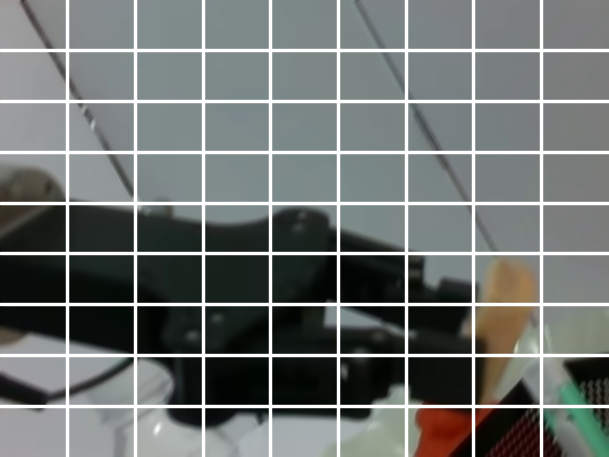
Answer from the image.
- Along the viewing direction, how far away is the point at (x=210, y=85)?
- 0.795 metres.
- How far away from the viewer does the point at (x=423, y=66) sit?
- 0.624 metres.
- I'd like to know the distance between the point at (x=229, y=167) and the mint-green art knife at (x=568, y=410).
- 0.573 metres.
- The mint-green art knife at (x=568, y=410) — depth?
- 0.290 metres.
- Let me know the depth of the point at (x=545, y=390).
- 0.296 metres.
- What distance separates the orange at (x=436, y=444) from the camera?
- 0.462 metres.
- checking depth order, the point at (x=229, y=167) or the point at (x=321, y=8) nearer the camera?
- The point at (x=321, y=8).
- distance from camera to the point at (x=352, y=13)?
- 0.648 metres.
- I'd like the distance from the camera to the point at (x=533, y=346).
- 0.543 metres.
